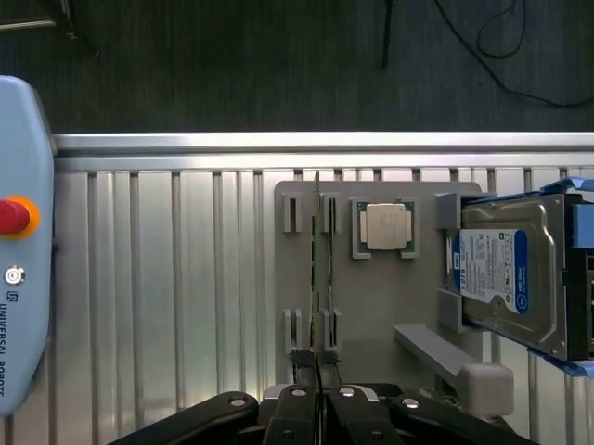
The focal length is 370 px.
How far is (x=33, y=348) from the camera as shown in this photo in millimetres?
311

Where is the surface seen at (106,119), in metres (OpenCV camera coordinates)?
(-0.606, -0.344, 1.156)

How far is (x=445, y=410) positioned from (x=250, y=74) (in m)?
1.24

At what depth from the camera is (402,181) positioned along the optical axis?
0.36 meters

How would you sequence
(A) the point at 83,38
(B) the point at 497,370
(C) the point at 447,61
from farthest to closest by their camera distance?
(C) the point at 447,61 > (A) the point at 83,38 > (B) the point at 497,370

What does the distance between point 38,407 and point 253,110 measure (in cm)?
102.0

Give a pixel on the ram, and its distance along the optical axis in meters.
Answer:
(316, 268), 0.349 meters

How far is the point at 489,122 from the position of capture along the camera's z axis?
4.108 ft

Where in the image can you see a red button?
(14, 216)

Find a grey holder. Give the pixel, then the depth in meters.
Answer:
(370, 306), 0.356 meters

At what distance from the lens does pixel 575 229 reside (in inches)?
8.34

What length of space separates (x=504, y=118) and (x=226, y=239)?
1260 mm

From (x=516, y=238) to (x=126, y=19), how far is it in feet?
4.38

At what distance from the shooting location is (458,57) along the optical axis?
125.1cm

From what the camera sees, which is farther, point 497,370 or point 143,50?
point 143,50

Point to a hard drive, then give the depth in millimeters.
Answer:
(510, 277), 261 millimeters

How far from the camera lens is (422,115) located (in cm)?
123.5

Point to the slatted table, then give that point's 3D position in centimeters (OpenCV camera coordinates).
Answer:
[186, 306], at (-10.6, 7.7, 35.2)

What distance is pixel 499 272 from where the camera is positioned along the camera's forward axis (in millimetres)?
274

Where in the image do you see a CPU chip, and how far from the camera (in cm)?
[385,227], 34.5 cm

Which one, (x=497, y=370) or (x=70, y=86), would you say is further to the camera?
(x=70, y=86)

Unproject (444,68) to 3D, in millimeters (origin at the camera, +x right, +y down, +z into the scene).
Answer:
(508, -546, 1246)

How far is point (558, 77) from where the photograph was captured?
127.8 centimetres
